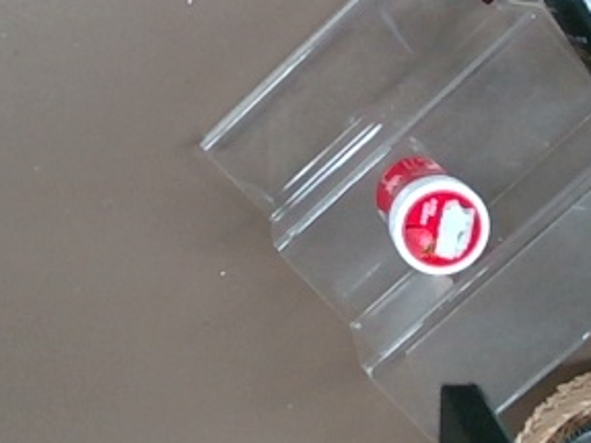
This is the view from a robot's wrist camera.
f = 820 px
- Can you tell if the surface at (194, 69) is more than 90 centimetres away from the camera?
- No
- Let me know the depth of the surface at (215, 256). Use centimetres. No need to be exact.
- The surface at (215, 256) appears at a camera distance of 63 centimetres.
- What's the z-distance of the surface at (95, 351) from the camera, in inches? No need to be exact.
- The camera sees the surface at (95, 351) at a depth of 26 inches.
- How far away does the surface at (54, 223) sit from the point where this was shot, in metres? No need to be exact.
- From where the picture was taken, the surface at (54, 223) is about 0.62 metres away.
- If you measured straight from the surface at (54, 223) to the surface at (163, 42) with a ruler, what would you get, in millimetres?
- The straight-line distance between the surface at (54, 223) and the surface at (163, 42) is 163 millimetres.
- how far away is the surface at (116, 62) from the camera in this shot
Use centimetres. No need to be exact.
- The surface at (116, 62) has a depth from the camera of 59 centimetres.
